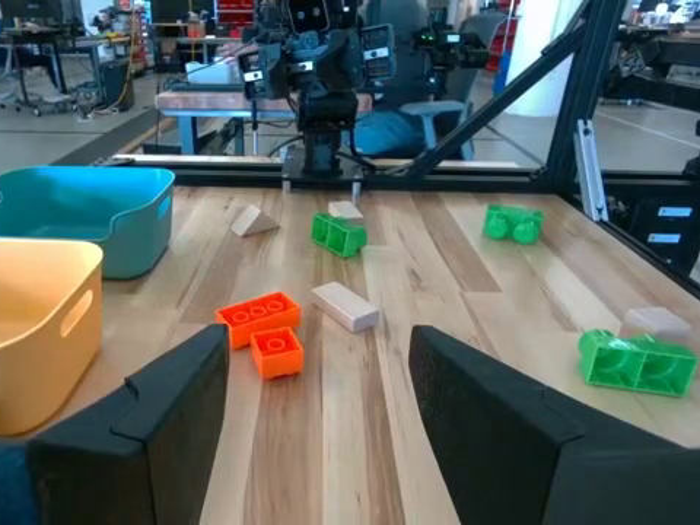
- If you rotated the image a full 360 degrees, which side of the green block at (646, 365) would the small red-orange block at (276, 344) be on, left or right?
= left
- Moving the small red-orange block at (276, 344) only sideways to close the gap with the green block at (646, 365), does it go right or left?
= right
